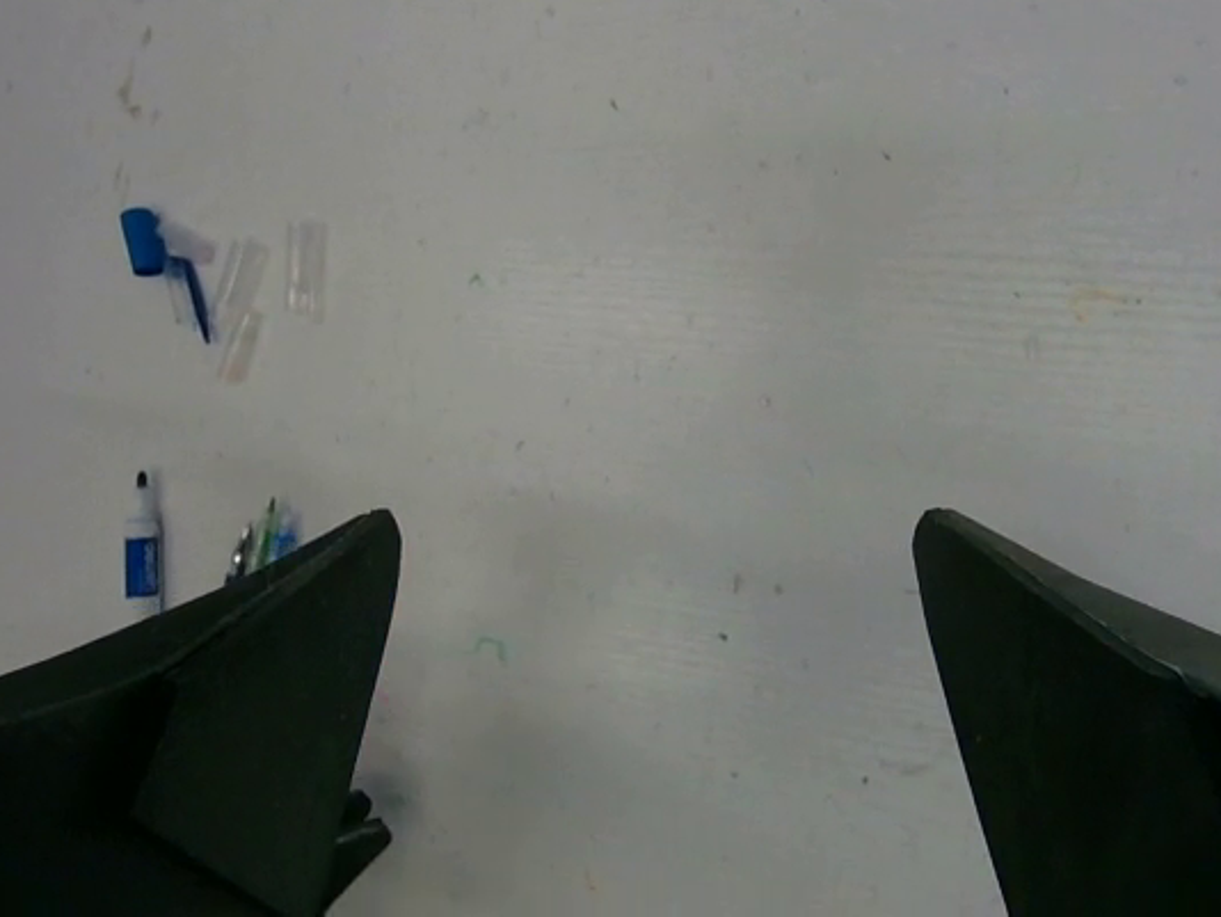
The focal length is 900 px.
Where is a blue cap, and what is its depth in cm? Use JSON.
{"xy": [138, 220], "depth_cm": 42.7}
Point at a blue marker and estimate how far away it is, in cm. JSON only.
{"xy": [145, 527], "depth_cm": 42.1}
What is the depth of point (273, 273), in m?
0.41
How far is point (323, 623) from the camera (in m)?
0.12
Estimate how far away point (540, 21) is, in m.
0.36
